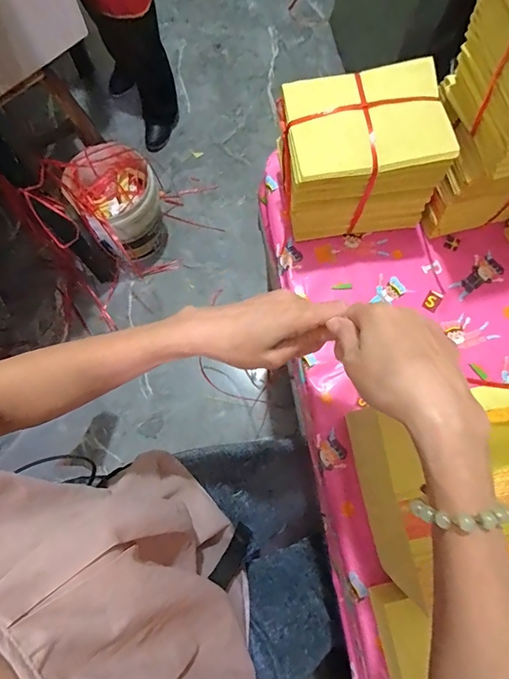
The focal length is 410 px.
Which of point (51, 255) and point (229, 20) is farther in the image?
point (229, 20)

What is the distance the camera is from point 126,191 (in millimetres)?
1200

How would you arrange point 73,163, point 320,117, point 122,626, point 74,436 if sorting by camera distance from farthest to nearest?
point 73,163 > point 74,436 > point 320,117 > point 122,626

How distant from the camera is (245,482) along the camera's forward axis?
1.991 ft

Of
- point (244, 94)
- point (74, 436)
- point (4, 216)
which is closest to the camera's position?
point (74, 436)

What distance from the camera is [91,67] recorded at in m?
1.474

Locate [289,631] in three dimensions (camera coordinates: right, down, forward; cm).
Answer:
(4.7, 38.9, 55.1)

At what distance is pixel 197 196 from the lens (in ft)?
4.572

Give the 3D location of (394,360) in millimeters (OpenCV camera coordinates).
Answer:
(84, 12, 248)

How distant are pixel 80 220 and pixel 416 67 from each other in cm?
88.1

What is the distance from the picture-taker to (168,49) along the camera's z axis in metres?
1.499

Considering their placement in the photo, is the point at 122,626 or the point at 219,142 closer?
the point at 122,626

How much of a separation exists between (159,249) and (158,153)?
1.267 ft

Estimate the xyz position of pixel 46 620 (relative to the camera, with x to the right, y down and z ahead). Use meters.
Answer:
(-0.101, 0.137, 0.201)

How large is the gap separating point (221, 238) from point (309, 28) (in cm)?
90.7

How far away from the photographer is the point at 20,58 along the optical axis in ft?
3.003

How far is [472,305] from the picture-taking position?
1.692 ft

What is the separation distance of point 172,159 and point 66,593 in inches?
56.59

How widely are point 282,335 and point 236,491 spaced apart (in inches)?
13.99

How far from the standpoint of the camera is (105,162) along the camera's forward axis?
1.105m

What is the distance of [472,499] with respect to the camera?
8.36 inches

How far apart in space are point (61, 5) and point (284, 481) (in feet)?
3.448

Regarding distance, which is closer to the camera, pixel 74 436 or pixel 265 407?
pixel 74 436
